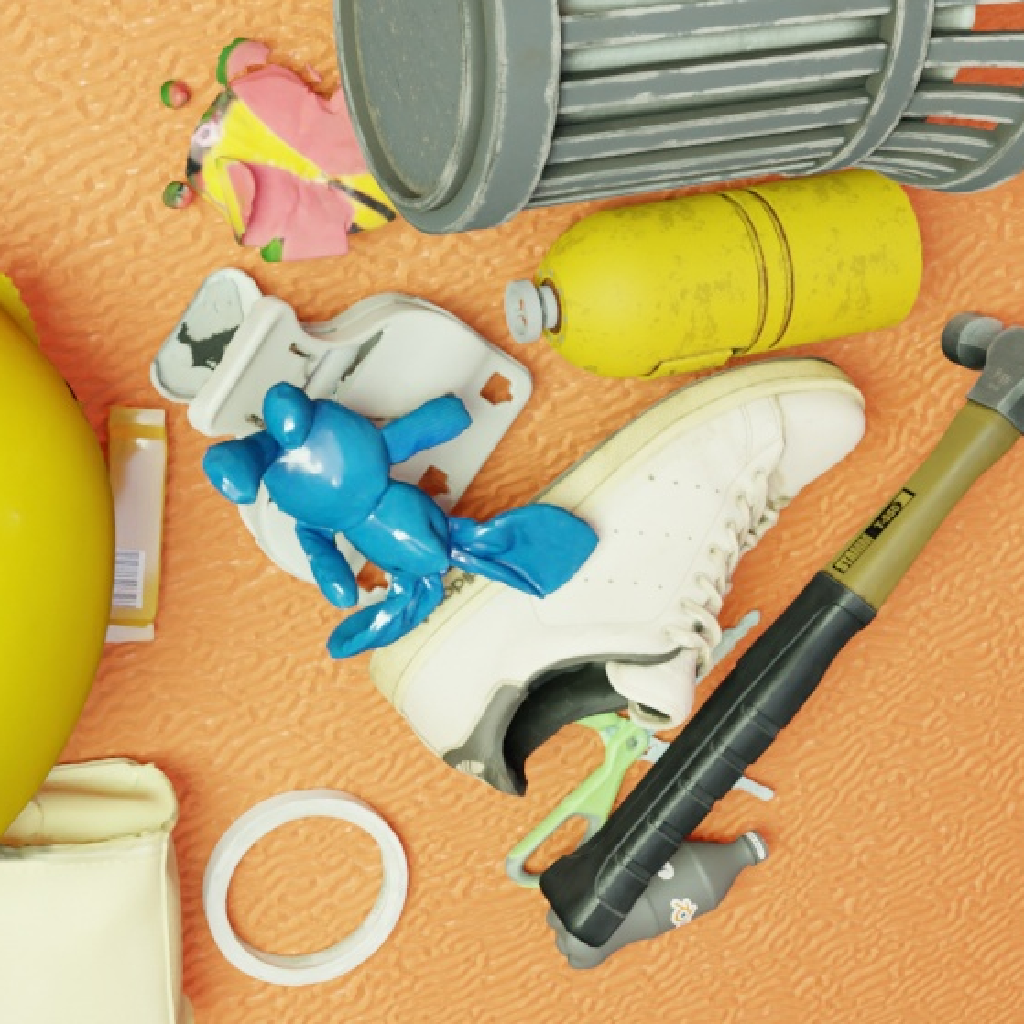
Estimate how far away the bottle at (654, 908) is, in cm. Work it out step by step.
Edge pixels: (557, 947), (764, 841)
Real size ≈ 11.0 cm
Size in the image = √((764 − 557)² + (947 − 841)²) = 233 px
Focal length ≈ 1680 px
Distance = focal length × real size ÷ size in the image = 1680 × 11.0 ÷ 233 = 79.3 cm
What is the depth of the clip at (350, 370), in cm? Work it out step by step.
Edge pixels: (180, 315), (456, 504)
Real size ≈ 13.5 cm
Size in the image = √((456 − 180)² + (504 − 315)²) = 335 px
Distance = focal length × real size ÷ size in the image = 1680 × 13.5 ÷ 335 = 67.7 cm
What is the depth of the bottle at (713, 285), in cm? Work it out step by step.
Edge pixels: (505, 313), (920, 245)
Real size ≈ 17.4 cm
Size in the image = √((920 − 505)² + (313 − 245)²) = 421 px
Distance = focal length × real size ÷ size in the image = 1680 × 17.4 ÷ 421 = 69.4 cm
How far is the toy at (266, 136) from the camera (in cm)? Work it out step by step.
Edge pixels: (205, 111), (395, 220)
Real size ≈ 8.5 cm
Size in the image = √((395 − 205)² + (220 − 111)²) = 219 px
Distance = focal length × real size ÷ size in the image = 1680 × 8.5 ÷ 219 = 65.2 cm
